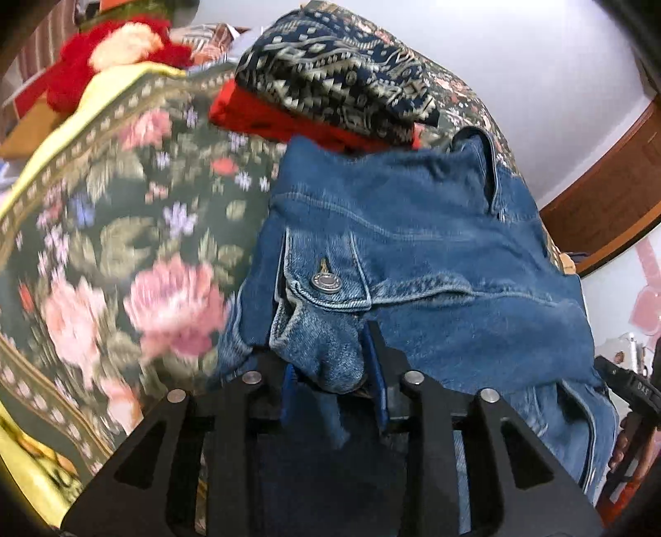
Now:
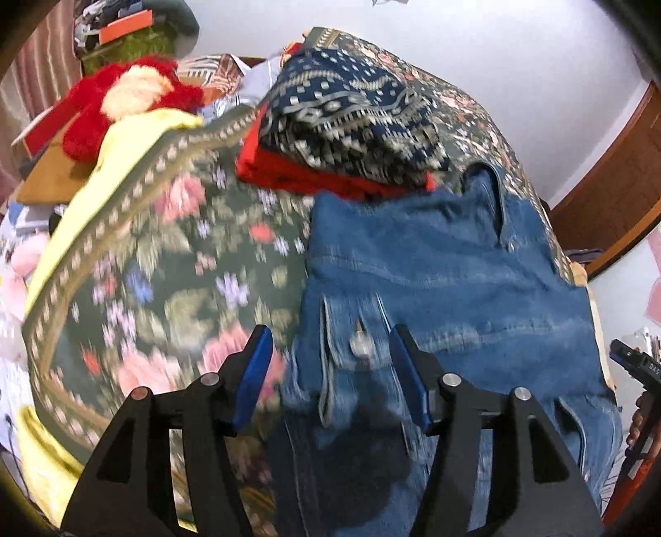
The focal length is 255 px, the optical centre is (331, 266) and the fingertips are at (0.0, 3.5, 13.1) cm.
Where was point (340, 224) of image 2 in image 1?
[312, 166]
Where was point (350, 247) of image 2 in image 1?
[321, 187]
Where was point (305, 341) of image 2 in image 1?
[255, 281]
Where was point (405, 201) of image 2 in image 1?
[389, 154]
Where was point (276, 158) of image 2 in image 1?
[253, 100]
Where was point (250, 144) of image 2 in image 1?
[228, 88]
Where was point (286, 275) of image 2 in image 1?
[243, 210]
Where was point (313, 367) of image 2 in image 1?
[261, 311]
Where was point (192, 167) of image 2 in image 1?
[163, 102]
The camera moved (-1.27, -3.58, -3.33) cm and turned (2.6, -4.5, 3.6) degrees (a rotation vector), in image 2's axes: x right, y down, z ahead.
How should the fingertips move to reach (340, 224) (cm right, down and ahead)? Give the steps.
In image 1: (312, 166)
Lens distortion: too large to triangulate
Depth ≈ 24.5 cm
Right of the camera = (x - centre x) × depth / focal length = (340 - 331) × 24.5 / 255 = 0.9 cm
Down from the camera = (y - centre y) × depth / focal length = (224 - 266) × 24.5 / 255 = -4.0 cm
From the fingertips = (right, down, depth) - fingertips = (0.9, -4.0, 24.5) - (0.0, 3.5, 13.1) = (0.9, -7.5, 11.4) cm
Is that point where the fingertips would close? no
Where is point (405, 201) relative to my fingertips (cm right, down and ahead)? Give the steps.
In image 1: (389, 154)
Lens distortion: too large to triangulate
Depth ≈ 28.1 cm
Right of the camera ≈ 8.6 cm
Down from the camera ≈ -7.6 cm
From the fingertips = (right, down, depth) - fingertips = (8.6, -7.6, 28.1) - (0.0, 3.5, 13.1) = (8.6, -11.1, 15.0) cm
Is that point where the fingertips would close? no
